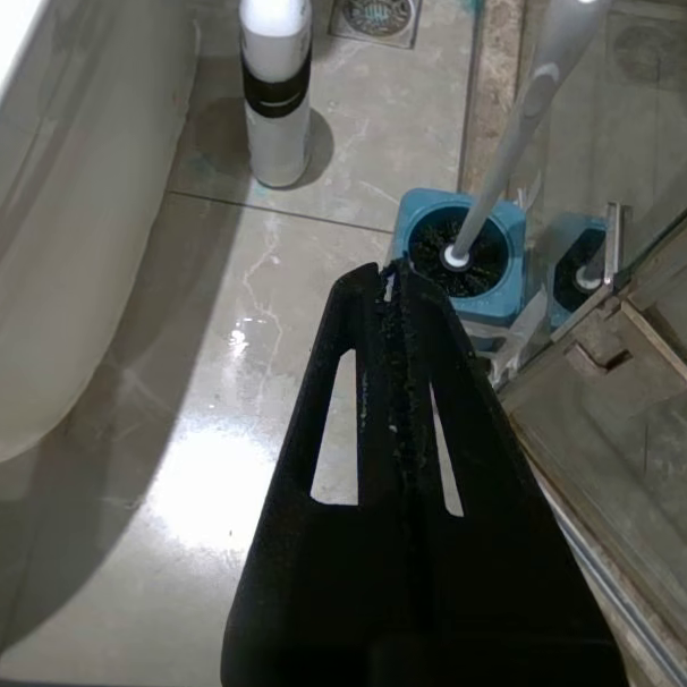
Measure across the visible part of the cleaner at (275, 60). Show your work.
Physical size ≈ 5.5 cm
Opposite edges: (242, 60), (308, 60)
Apparent size = 308 − 242 = 66 px
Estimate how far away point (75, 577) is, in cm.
64.7
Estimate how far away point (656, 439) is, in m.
0.687
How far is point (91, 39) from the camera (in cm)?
42.8
